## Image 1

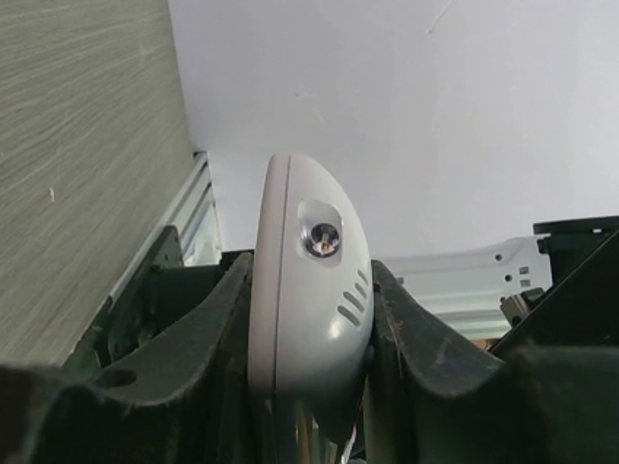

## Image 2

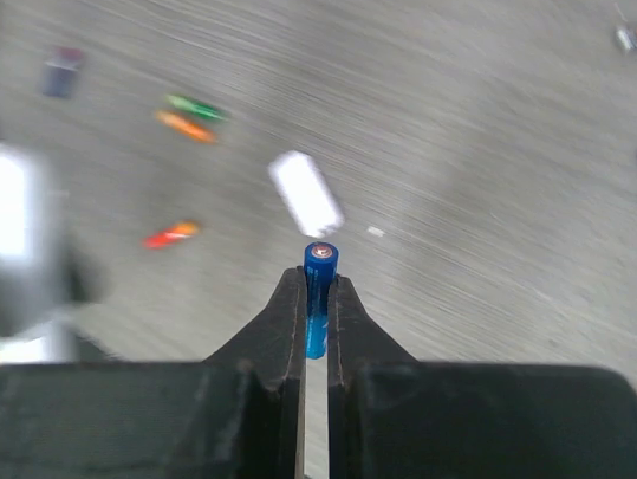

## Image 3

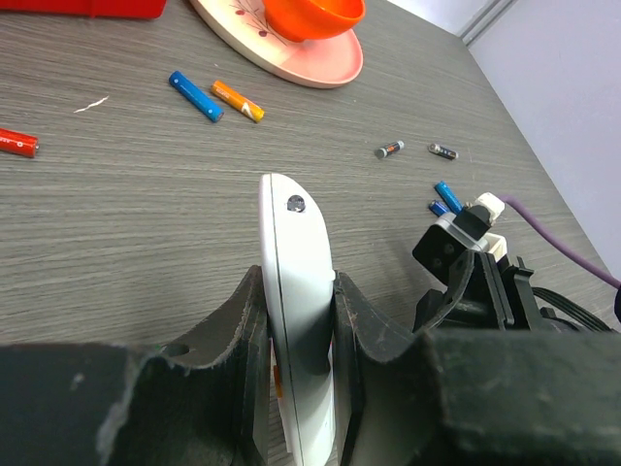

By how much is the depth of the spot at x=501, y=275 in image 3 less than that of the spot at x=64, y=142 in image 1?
0.153 metres.
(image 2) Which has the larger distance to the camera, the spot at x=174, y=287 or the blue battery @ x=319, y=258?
The spot at x=174, y=287.
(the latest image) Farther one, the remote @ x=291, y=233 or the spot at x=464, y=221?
The spot at x=464, y=221.
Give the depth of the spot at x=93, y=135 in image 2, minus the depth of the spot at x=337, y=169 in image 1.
-0.374 metres.
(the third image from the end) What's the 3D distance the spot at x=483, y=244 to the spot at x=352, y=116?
0.267 metres.
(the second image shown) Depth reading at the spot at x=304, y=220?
0.335 metres.
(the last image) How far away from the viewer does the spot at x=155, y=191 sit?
0.221 metres.
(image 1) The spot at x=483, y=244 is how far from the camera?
0.809 metres.
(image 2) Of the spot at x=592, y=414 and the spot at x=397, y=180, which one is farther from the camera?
The spot at x=397, y=180.
